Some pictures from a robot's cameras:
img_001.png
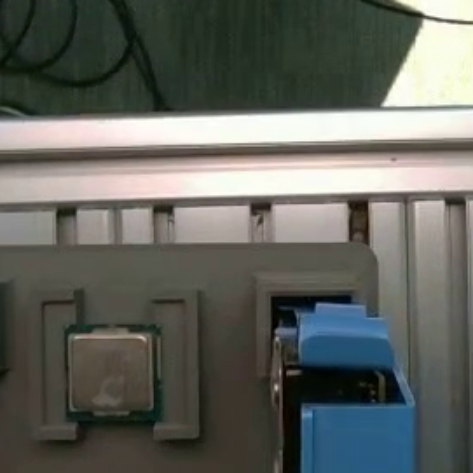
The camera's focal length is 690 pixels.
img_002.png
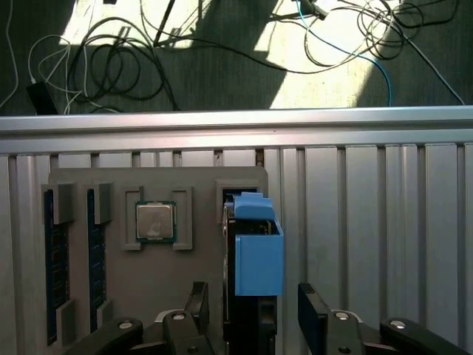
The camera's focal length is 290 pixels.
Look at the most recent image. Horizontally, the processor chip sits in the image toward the left.
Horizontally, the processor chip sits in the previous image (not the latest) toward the left.
